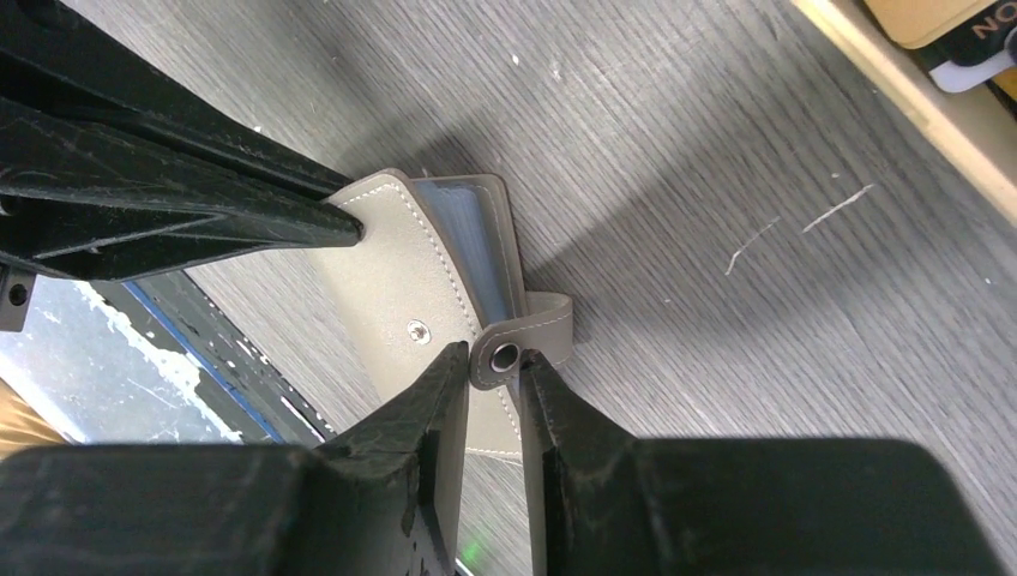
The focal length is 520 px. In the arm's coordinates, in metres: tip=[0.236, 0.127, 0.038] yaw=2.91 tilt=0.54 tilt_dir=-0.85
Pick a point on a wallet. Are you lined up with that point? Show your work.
Wallet: pixel (425, 282)
Where the gripper would land: (491, 357)
Offset right in the image ≈ -0.024 m
Offset up in the image ≈ 0.016 m
Image right, in the arm's axes = (cos(yaw), sin(yaw)) = (cos(2.91), sin(2.91)) = (-0.973, 0.230)
Image up, in the arm's axes = (-sin(yaw), cos(yaw)) = (-0.230, -0.973)
Move = offset right · image right + offset up · image up = -0.024 · (-0.973, 0.230) + 0.016 · (-0.230, -0.973) = (0.020, -0.021) m
New position = tip + move = (0.236, 0.127) + (0.020, -0.021) = (0.256, 0.106) m
Length of the move = √(0.020² + (-0.021)²) = 0.029 m
Lined up (within 0.02 m)? 0.029 ≥ 0.02, so no
